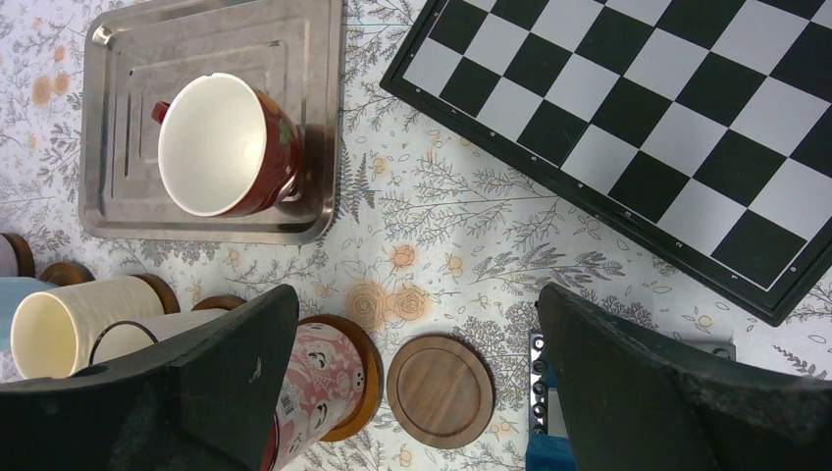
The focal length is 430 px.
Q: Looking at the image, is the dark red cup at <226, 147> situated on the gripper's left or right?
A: Left
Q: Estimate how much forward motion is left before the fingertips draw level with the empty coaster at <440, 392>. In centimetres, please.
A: 4.1 centimetres
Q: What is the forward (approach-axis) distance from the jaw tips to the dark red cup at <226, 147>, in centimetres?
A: 23.0 centimetres
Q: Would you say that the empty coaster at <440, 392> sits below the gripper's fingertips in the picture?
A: Yes
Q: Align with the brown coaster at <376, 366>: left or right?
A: Left
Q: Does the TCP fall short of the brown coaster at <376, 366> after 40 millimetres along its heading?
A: Yes
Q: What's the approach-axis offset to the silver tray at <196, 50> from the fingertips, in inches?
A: 14.0 inches
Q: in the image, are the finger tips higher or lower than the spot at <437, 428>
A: Higher
